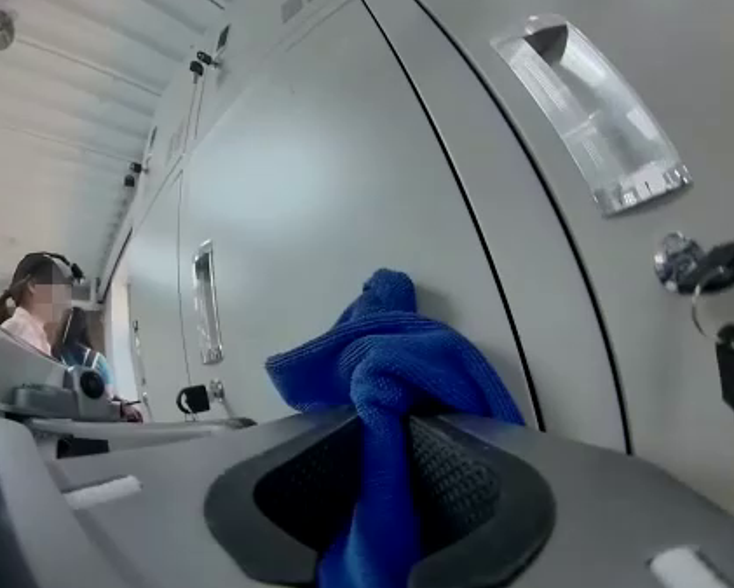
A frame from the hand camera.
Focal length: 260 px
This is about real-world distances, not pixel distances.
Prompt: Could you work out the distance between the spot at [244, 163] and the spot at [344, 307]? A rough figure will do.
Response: 163 millimeters

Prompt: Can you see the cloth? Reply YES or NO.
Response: YES

